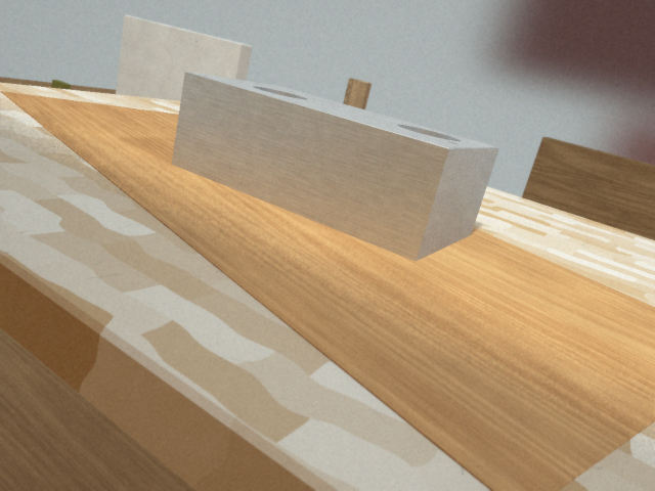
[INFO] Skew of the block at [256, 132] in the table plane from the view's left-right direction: 31°
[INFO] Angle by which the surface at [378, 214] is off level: 90°
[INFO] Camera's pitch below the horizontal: 18°
